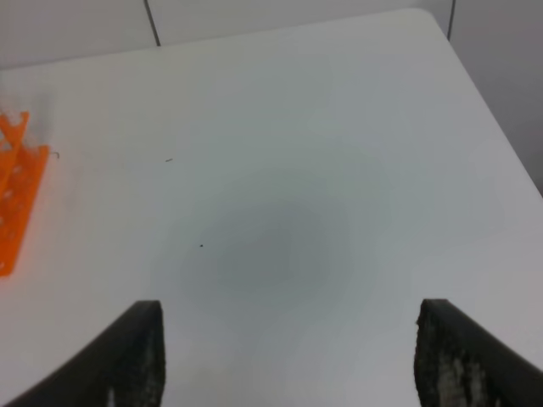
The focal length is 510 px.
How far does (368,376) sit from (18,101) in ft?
1.729

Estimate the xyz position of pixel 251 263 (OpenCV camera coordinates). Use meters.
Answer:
(-0.016, 0.049, 0.442)

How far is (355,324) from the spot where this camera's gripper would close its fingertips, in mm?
288

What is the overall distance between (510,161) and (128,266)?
365mm

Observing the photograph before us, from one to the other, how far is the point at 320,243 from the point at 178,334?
0.141m

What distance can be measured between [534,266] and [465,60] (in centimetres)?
37.7

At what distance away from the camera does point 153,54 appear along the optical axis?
668 millimetres

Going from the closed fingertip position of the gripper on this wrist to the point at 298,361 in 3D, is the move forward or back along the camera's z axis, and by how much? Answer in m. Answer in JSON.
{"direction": "forward", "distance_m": 0.261}

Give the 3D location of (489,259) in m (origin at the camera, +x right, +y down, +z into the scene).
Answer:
(0.179, 0.042, 0.419)

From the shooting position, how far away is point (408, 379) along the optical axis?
364 millimetres

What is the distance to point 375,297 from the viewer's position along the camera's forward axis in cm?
40.8

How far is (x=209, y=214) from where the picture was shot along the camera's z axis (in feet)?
1.583

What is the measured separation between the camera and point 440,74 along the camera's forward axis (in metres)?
0.579

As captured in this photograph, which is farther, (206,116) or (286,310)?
(206,116)

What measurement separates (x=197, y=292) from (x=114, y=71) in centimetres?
35.8

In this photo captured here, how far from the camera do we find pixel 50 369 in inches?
3.79

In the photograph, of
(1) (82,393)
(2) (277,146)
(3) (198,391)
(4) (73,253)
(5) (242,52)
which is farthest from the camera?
(5) (242,52)

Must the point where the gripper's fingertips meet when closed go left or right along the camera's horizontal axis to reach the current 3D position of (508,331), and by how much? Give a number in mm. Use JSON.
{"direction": "right", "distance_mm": 44}

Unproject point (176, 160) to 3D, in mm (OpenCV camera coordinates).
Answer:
(-98, -48, 536)

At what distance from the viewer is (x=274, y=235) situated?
18.06 inches

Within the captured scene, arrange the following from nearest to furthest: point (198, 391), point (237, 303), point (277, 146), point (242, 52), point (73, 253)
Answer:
point (198, 391) < point (237, 303) < point (73, 253) < point (277, 146) < point (242, 52)

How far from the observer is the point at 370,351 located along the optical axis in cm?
38.0

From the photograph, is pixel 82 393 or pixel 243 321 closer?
pixel 82 393

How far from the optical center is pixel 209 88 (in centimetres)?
61.0

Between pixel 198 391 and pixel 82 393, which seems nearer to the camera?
pixel 82 393

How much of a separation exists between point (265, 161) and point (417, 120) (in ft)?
0.535

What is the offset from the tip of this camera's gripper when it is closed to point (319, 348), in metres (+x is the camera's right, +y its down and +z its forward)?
(0.033, 0.076, 0.266)
